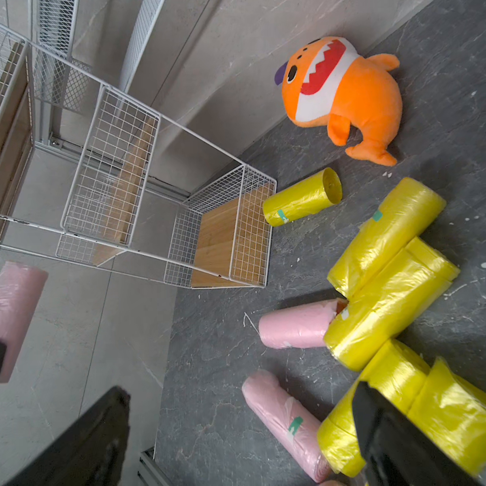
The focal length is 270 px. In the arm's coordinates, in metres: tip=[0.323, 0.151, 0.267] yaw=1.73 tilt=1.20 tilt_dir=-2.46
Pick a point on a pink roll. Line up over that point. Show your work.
Pink roll: at (278, 409)
Where the gripper would land: (460, 399)
Gap right in the image ≈ -0.205 m
Gap up in the image ≈ -0.015 m
Image right, in the arm's axes = (cos(yaw), sin(yaw)) = (cos(1.73), sin(1.73)) = (-0.159, 0.987)
Image up, in the arm's axes = (-sin(yaw), cos(yaw)) = (-0.987, -0.159)
Move = gap right × image right + gap up × image up = -0.205 × (-0.159, 0.987) + (-0.015) × (-0.987, -0.159) = (0.047, -0.200) m
Target = tip + move = (0.323, 0.151) + (0.047, -0.200) = (0.370, -0.049) m
Length of the move = √(0.047² + (-0.200)²) = 0.205 m
Lined up to begin with (within 0.02 m)? 0.205 ≥ 0.02, so no
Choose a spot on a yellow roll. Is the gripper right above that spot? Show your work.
Yellow roll: at (313, 195)
Where the gripper would land: (460, 399)
Gap right in the image ≈ -0.110 m
Gap up in the image ≈ 0.242 m
Image right, in the arm's axes = (cos(yaw), sin(yaw)) = (cos(1.73), sin(1.73)) = (-0.159, 0.987)
Image up, in the arm's axes = (-sin(yaw), cos(yaw)) = (-0.987, -0.159)
Move = gap right × image right + gap up × image up = -0.110 × (-0.159, 0.987) + 0.242 × (-0.987, -0.159) = (-0.221, -0.147) m
Target = tip + move = (0.323, 0.151) + (-0.221, -0.147) = (0.102, 0.004) m
Length of the move = √((-0.221)² + (-0.147)²) = 0.265 m
Lined up (within 0.02 m)? 0.265 ≥ 0.02, so no
